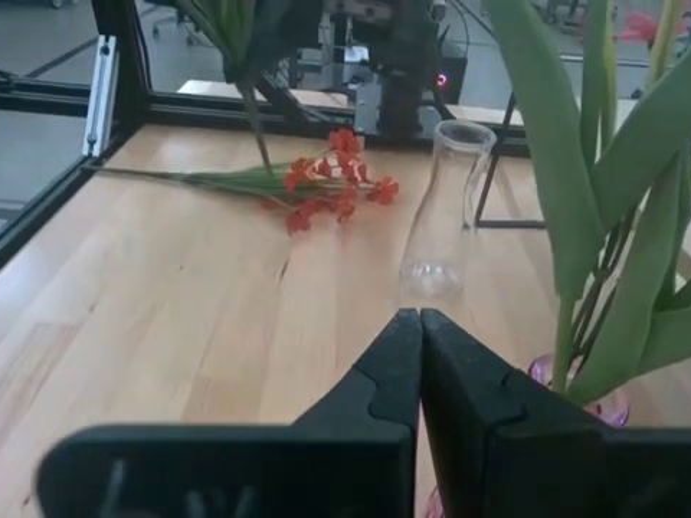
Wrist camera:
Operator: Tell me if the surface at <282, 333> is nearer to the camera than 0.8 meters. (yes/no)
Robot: yes
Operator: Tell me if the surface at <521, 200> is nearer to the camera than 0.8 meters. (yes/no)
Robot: yes
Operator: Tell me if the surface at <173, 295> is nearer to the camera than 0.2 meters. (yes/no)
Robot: no
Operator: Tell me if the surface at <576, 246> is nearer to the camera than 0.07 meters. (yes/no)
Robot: no
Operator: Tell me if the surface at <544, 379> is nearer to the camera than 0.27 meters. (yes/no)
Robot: yes
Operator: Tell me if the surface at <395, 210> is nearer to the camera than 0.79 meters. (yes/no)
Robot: yes
